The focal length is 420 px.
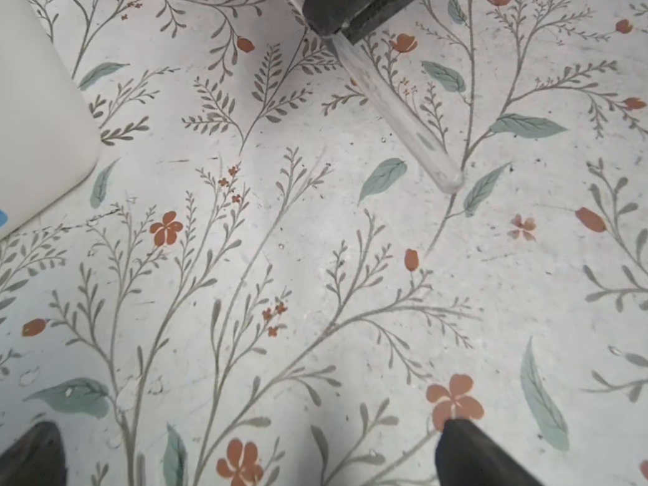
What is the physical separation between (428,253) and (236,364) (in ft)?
0.27

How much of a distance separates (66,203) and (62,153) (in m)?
0.03

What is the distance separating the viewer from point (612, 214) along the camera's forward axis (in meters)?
0.18

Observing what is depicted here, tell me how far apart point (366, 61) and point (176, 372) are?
15.7 cm

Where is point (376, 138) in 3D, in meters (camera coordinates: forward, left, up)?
(0.189, -0.022, 0.044)

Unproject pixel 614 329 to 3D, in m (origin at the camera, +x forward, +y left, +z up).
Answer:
(0.164, -0.098, -0.027)

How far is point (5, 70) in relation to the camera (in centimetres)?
11.4

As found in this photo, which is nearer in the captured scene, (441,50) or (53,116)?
(53,116)

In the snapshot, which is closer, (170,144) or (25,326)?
(25,326)

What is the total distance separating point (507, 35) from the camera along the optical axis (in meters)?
0.21

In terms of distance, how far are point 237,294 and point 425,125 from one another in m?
0.11

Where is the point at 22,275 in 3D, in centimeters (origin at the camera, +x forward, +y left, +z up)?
(16.1, 12.7, -1.3)

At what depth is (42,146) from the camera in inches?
5.64

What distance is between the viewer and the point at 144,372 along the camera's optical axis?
15.0 cm

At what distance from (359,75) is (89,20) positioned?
0.509ft

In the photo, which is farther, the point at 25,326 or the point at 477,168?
the point at 477,168

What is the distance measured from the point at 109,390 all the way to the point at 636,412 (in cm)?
17.6

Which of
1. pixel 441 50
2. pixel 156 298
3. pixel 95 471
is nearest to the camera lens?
pixel 95 471

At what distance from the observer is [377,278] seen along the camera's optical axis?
166 mm

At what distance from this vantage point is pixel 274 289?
163mm

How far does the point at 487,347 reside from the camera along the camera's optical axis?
159mm

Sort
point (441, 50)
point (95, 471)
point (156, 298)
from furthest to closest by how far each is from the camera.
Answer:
point (441, 50), point (156, 298), point (95, 471)

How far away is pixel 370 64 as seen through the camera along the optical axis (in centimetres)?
20.4
